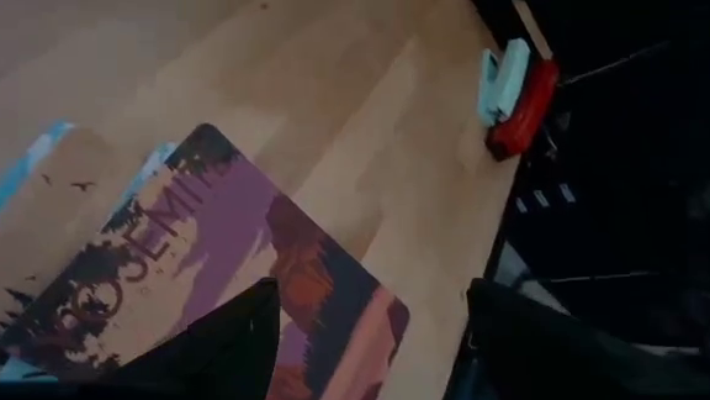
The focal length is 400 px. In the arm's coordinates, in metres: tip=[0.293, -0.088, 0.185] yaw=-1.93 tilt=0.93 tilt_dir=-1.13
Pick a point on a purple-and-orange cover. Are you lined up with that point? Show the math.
Purple-and-orange cover: at (186, 284)
Spot straight below the gripper: (169, 316)
Gap right in the picture: about 0.007 m
Gap up in the picture: about 0.018 m
Picture right, in the arm's axes = (cos(yaw), sin(yaw)) = (cos(-1.93), sin(-1.93)) = (-0.352, -0.936)
Picture up, in the arm's axes = (-sin(yaw), cos(yaw)) = (0.936, -0.352)
Move = gap right * picture right + gap up * picture up = 0.007 * (-0.352, -0.936) + 0.018 * (0.936, -0.352) = (0.014, -0.013) m
New position = tip + move = (0.293, -0.088) + (0.014, -0.013) = (0.307, -0.101) m
Length of the move = sqrt(0.014^2 + (-0.013)^2) = 0.019 m
Lined up (within 0.02 m)? 0.019 < 0.02, so yes
